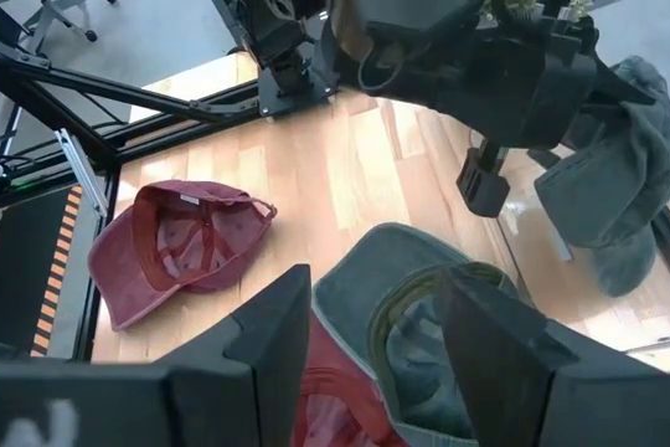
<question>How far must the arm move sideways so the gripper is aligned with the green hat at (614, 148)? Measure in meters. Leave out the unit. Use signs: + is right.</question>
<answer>0.181</answer>
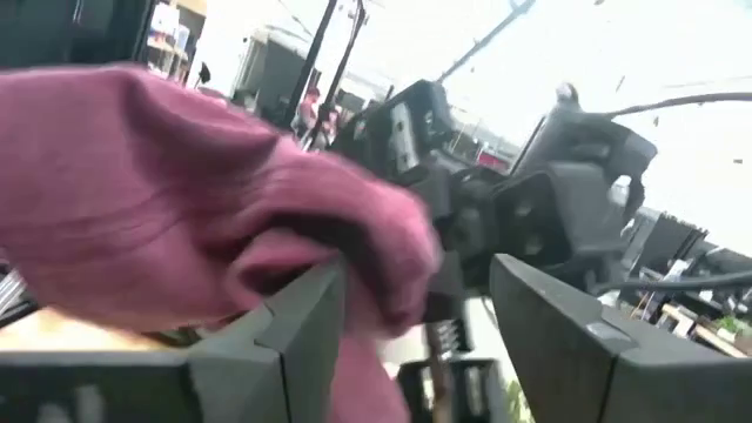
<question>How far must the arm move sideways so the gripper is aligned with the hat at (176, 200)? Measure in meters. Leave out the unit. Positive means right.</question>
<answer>-0.072</answer>
